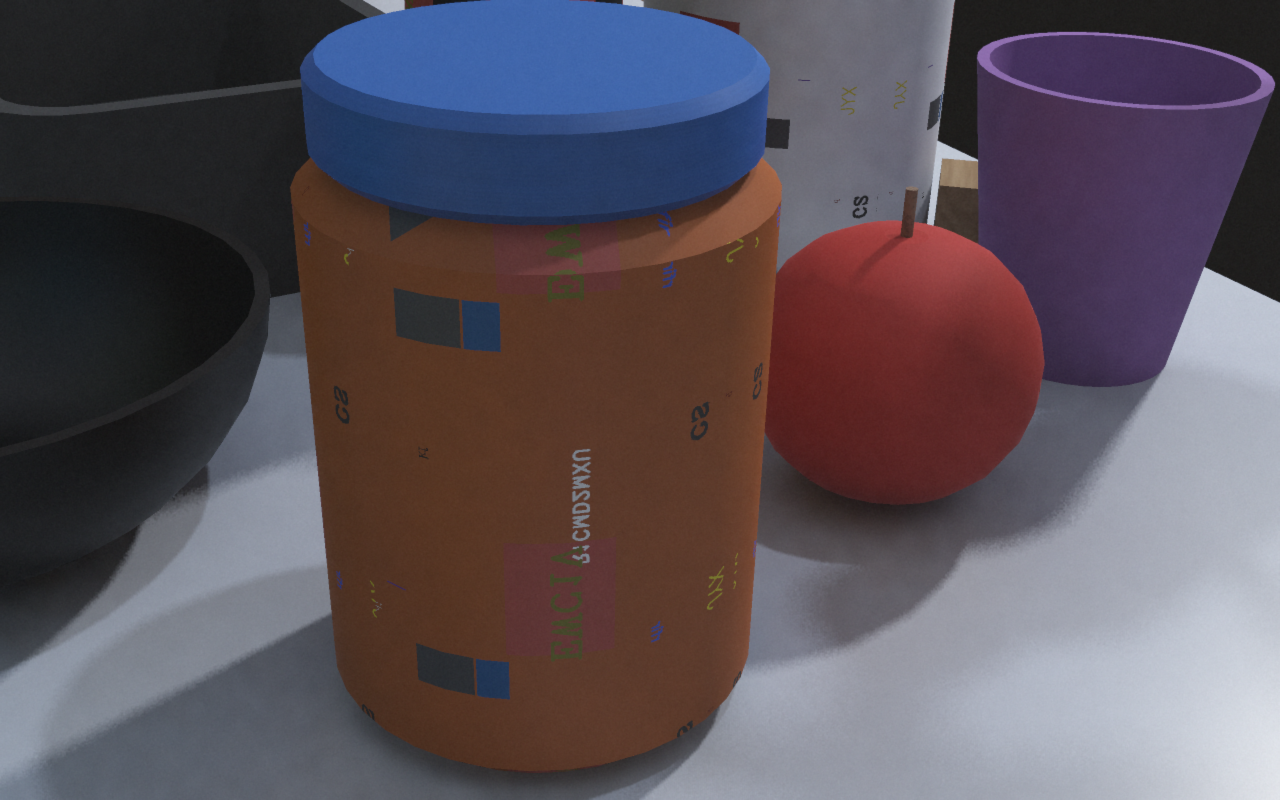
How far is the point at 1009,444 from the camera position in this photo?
294 mm

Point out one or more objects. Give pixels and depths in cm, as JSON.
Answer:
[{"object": "cup", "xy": [1109, 186], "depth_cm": 33.2}]

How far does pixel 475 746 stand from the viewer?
8.95 inches

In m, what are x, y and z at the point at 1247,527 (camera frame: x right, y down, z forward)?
(0.130, 0.027, 0.307)

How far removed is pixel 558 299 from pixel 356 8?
30.0 centimetres

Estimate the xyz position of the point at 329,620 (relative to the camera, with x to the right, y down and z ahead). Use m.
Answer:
(-0.059, 0.042, 0.271)

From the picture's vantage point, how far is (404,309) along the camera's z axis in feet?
0.638

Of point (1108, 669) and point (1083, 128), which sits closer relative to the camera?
point (1108, 669)

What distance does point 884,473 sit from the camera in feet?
0.944

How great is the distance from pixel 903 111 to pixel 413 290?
0.792ft

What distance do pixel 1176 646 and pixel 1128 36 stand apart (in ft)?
0.589

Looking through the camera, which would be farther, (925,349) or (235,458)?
(235,458)

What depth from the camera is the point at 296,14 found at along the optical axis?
0.509 meters

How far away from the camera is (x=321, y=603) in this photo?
276 millimetres

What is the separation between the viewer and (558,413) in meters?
0.198

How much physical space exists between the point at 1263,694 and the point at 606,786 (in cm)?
12.0

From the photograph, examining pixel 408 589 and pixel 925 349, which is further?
pixel 925 349

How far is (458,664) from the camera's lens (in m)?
0.220
